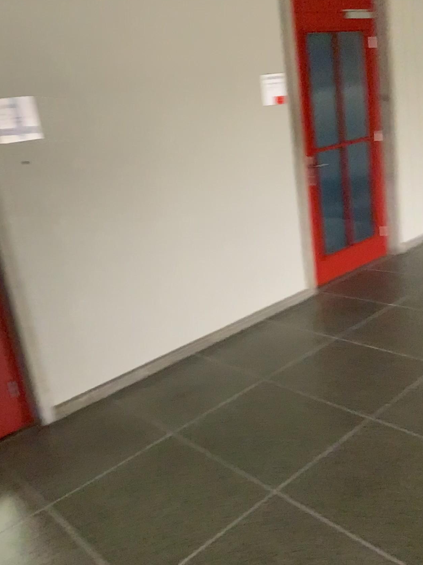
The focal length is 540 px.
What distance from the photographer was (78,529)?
2127mm

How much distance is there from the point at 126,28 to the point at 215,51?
0.68 meters

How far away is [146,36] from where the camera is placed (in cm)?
312

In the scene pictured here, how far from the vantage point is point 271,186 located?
4.02 metres

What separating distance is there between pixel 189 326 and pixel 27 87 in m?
1.77

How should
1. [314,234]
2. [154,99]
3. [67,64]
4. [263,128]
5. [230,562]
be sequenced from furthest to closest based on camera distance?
[314,234]
[263,128]
[154,99]
[67,64]
[230,562]

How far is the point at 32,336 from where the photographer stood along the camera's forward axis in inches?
114

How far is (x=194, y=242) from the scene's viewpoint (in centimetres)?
357

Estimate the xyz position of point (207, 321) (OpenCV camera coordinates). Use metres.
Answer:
(-0.03, 0.27, 3.74)

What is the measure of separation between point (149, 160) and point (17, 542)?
2.12 m

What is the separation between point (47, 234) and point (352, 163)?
9.54ft

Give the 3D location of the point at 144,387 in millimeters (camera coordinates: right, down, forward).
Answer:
(-404, 627, 3245)

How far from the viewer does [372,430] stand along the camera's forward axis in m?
2.48

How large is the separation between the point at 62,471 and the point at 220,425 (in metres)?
0.77

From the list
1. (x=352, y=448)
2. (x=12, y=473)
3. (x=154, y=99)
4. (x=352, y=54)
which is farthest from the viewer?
(x=352, y=54)

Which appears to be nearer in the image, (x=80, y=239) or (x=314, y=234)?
(x=80, y=239)

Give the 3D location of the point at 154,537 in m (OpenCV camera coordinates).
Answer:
(-0.21, 0.95, 2.04)

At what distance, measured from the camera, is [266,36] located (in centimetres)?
374

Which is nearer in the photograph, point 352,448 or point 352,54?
point 352,448

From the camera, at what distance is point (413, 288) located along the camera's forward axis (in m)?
4.22

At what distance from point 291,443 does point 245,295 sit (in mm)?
1614

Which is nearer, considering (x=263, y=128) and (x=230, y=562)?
(x=230, y=562)

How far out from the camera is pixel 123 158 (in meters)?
3.13
